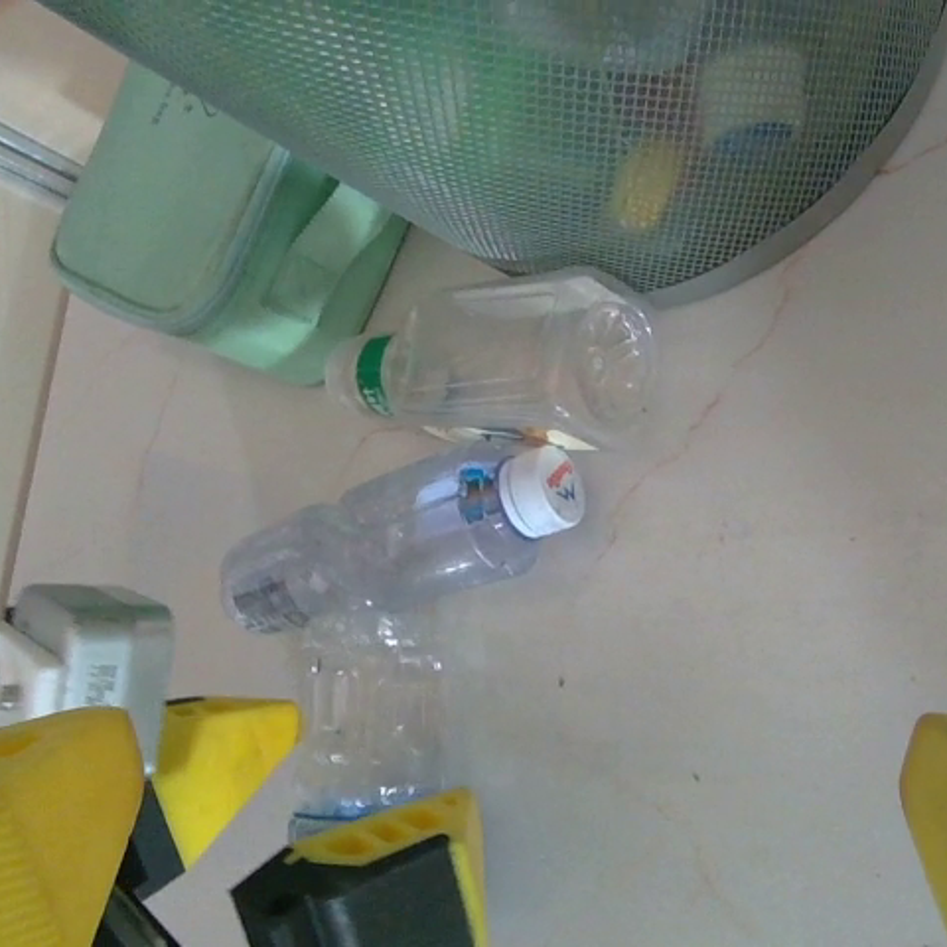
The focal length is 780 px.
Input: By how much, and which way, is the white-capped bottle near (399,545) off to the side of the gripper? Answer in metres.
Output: Something like 0.046 m to the left.
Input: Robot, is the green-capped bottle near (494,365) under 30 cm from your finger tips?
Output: Yep
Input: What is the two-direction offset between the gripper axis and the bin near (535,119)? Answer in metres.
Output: The gripper should go 0.004 m to the right and 0.064 m up.
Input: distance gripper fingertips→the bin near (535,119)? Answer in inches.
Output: About 6.7 in straight-line.
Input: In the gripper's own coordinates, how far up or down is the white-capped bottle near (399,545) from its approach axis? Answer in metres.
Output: Move the gripper 0.087 m down.
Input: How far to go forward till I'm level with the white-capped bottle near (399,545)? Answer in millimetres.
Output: 186 mm along the approach axis.
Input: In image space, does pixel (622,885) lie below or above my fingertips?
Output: Pixel (622,885) appears below the fingertips in the picture.
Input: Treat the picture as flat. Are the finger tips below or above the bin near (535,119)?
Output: In the picture, the finger tips are below the bin near (535,119).
